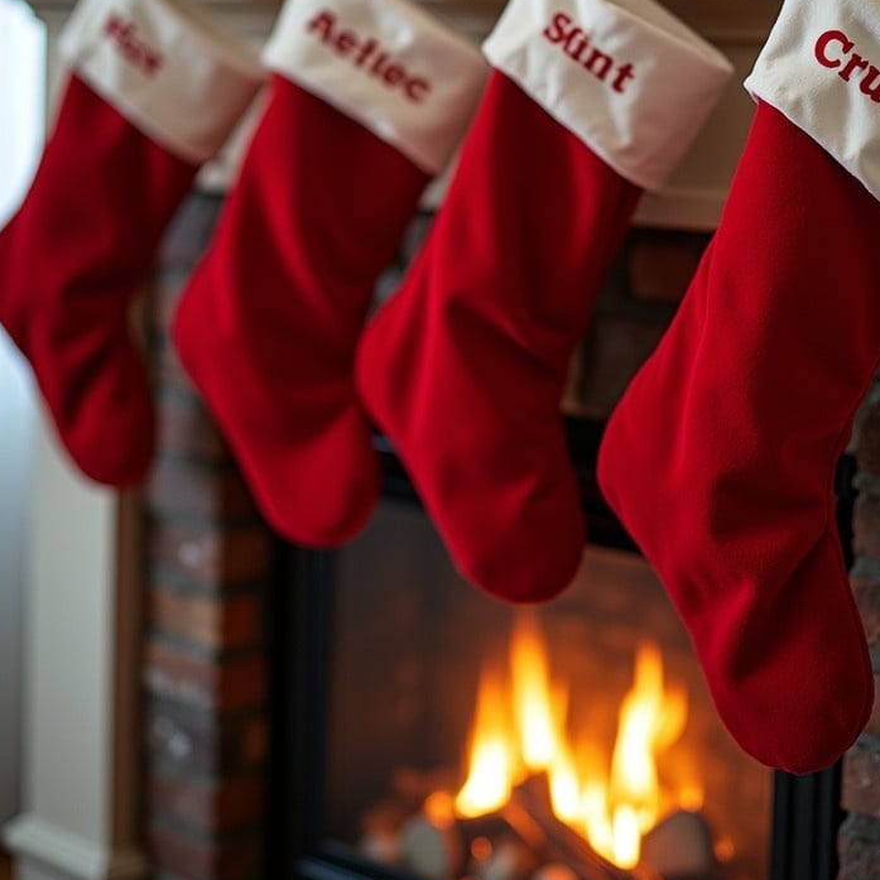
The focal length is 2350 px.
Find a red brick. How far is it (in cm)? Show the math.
Pixel: (203, 739)
Opposite edges: (144, 729), (268, 749)
Apparent size = sqrt((268 - 144)**2 + (749 - 729)**2) = 126 px
True size ~ 10.8 cm
Depth = focal length * true size / apparent size = 2350 * 10.8 / 126 = 201.4 cm
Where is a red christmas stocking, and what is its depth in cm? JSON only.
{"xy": [528, 263], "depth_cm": 164.1}
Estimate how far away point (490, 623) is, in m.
1.928
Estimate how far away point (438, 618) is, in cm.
196.2
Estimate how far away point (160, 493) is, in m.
2.036
